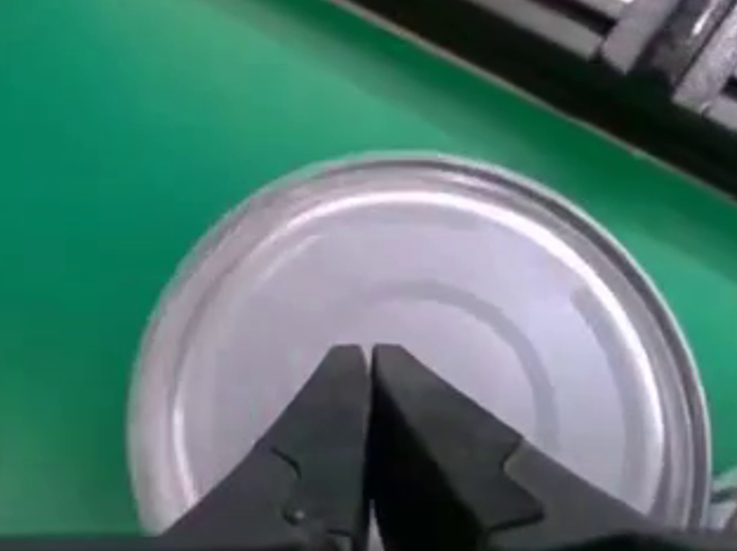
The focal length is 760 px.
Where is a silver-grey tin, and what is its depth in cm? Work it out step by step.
Pixel: (420, 253)
Edge pixels: (144, 343), (681, 340)
Apparent size = √((681 - 144)² + (343 - 340)²) = 537 px
True size ≈ 8.1 cm
Depth = focal length · true size / apparent size = 760 · 8.1 / 537 = 11.5 cm
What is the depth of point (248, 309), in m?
0.12
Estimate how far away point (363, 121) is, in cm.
17.7
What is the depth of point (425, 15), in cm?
18.3
